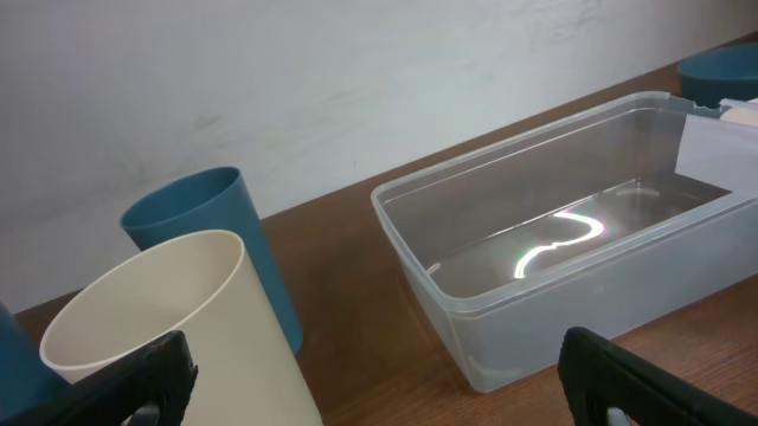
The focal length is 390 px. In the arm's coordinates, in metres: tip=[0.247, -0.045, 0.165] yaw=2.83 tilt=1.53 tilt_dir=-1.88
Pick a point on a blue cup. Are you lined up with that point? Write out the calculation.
Blue cup: at (32, 385)
Spot straight below the gripper: below the image
Offset right in the image ≈ -0.277 m
Offset up in the image ≈ 0.112 m
Image right, in the arm's axes = (cos(yaw), sin(yaw)) = (cos(2.83), sin(2.83)) = (-0.952, 0.307)
Image up, in the arm's axes = (-sin(yaw), cos(yaw)) = (-0.307, -0.952)
Move = offset right × image right + offset up × image up = -0.277 × (-0.952, 0.307) + 0.112 × (-0.307, -0.952) = (0.229, -0.192) m
New position = tip + move = (0.247, -0.045) + (0.229, -0.192) = (0.476, -0.237) m
Distance to move = √(0.229² + (-0.192)²) = 0.299 m
Lined up (within 0.02 m)? 0.299 ≥ 0.02, so no
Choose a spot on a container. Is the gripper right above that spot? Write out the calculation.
Container: at (580, 226)
Spot straight below the gripper: below the image
Offset right in the image ≈ 0.170 m
Offset up in the image ≈ 0.275 m
Image right, in the arm's axes = (cos(yaw), sin(yaw)) = (cos(2.83), sin(2.83)) = (-0.952, 0.307)
Image up, in the arm's axes = (-sin(yaw), cos(yaw)) = (-0.307, -0.952)
Move = offset right × image right + offset up × image up = 0.170 × (-0.952, 0.307) + 0.275 × (-0.307, -0.952) = (-0.246, -0.210) m
New position = tip + move = (0.247, -0.045) + (-0.246, -0.210) = (0.001, -0.255) m
Distance to move = √((-0.246)² + (-0.210)²) = 0.323 m
Lined up (within 0.02 m)? 0.323 ≥ 0.02, so no
